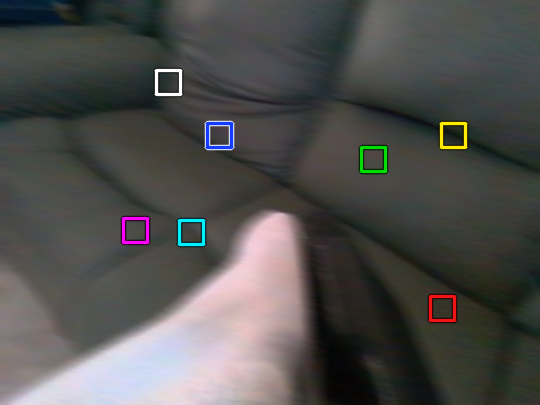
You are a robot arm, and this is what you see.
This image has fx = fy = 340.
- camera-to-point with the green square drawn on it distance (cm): 66.1
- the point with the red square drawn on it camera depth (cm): 55.4
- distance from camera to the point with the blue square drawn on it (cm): 81.3
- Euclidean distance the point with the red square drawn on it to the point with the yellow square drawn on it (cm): 31.4
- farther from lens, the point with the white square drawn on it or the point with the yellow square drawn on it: point with the white square drawn on it
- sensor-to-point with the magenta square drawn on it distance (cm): 57.6
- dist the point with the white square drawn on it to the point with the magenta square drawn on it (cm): 53.9
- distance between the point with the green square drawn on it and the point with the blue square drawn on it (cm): 36.3
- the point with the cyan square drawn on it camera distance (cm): 60.4
